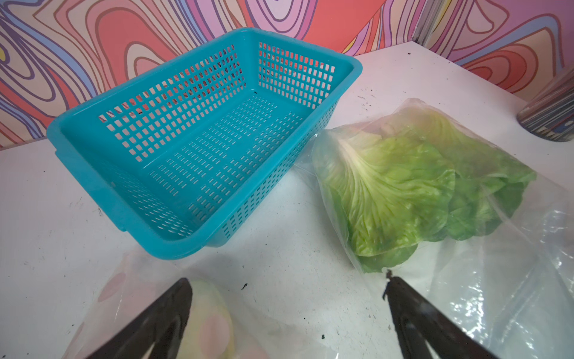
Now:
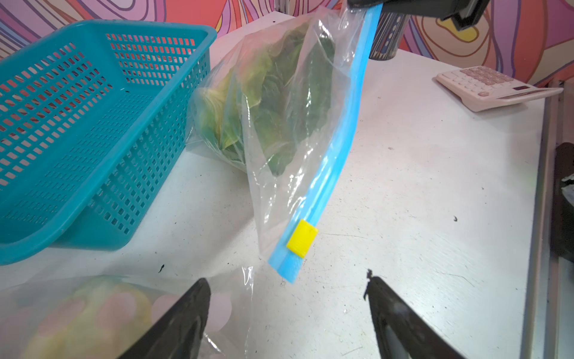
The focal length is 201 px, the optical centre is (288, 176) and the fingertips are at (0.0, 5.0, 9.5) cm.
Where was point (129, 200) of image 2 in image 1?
[241, 212]
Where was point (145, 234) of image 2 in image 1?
[239, 242]
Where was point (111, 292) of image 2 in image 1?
[211, 307]
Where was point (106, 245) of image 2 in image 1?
[214, 243]
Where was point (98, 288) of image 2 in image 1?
[203, 296]
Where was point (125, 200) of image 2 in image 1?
[239, 213]
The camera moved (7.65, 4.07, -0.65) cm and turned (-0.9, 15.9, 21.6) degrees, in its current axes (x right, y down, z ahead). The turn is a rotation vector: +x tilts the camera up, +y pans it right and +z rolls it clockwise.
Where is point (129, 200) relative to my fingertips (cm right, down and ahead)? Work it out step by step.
Same point in image 1: (241, 212)
Lens distortion: small
Without the rotation = (241, 212) rotated by (0.9, -15.9, -21.6) degrees = (197, 240)
Shift in x = 197 - 129 = 68 px
Pixels from centre = 197 - 288 = -91 px
Depth = (focal length × move right - pixels from centre × move ahead) / shift = (201 × 7.65 - (-91) × (-0.65)) / 68 = (1537.65 - 59.15) / 68 = 1478.5 / 68 = 21.7 cm
Right of the camera ≈ -17.2 cm
Down from the camera ≈ 2.4 cm
From the fingertips = (right, down, depth) - fingertips = (-17.2, 2.4, 21.7) - (0.0, 5.0, 9.5) = (-17.2, -2.6, 12.2) cm
Between the fingers? no
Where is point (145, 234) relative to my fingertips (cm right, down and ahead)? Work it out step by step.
Same point in image 1: (239, 242)
Lens distortion: small
Without the rotation = (239, 242) rotated by (0.9, -15.9, -21.6) degrees = (207, 270)
Shift in x = 207 - 145 = 62 px
Pixels from centre = 207 - 288 = -81 px
Depth = (focal length × move right - pixels from centre × move ahead) / shift = (201 × 7.65 - (-81) × (-0.65)) / 62 = (1537.65 - 52.65) / 62 = 1485 / 62 = 24.0 cm
Right of the camera ≈ -17.1 cm
Down from the camera ≈ 6.5 cm
From the fingertips = (right, down, depth) - fingertips = (-17.1, 6.5, 24.0) - (0.0, 5.0, 9.5) = (-17.1, 1.5, 14.5) cm
Between the fingers? no
